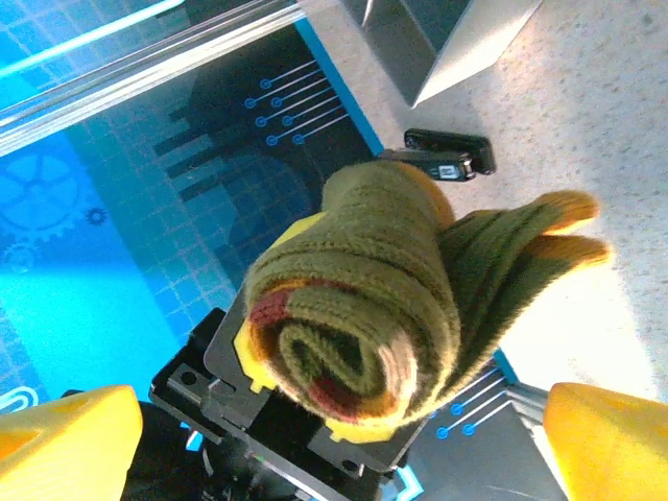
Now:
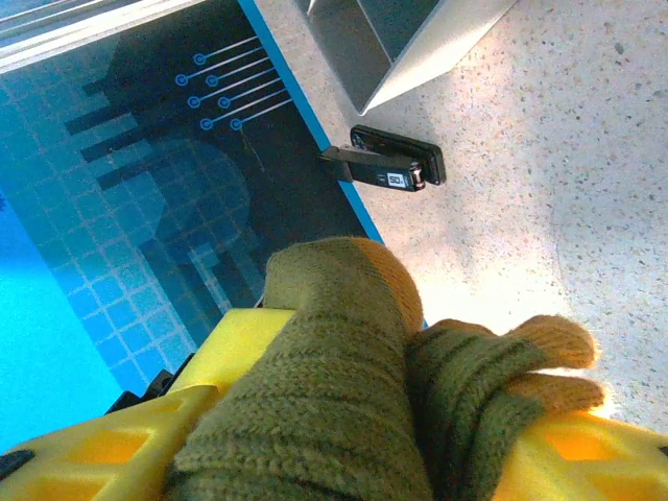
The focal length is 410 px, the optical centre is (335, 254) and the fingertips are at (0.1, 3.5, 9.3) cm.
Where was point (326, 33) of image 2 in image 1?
[380, 42]
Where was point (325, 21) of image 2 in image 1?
[379, 31]
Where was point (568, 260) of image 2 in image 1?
[619, 231]
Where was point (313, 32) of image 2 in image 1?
[368, 44]
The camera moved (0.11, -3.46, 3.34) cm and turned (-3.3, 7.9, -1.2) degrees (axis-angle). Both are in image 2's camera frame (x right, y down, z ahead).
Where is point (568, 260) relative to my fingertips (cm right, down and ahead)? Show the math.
Same point in image 1: (619, 231)
Lens distortion: small
Without the rotation = (619, 231) rotated by (3.3, -7.9, 1.2) degrees = (544, 215)
Disparity in y = 215 - 260 = -45 px
Pixels from centre = 215 - 254 = -39 px
Depth = (focal length · move down - pixels from centre · move ahead) / disparity = (410 · (-3.46) - (-39) · 3.34) / (-45) = (-1418.6 - (-130.26)) / (-45) = -1288.34 / (-45) = 28.6 cm
Right of the camera ≈ 16.4 cm
Down from the camera ≈ 0.4 cm
Offset = (right, down, depth) - fingertips = (16.4, 0.4, 28.6) - (0.1, 3.5, 9.3) = (16.3, -3.1, 19.3) cm
Is that point where the fingertips would close? no
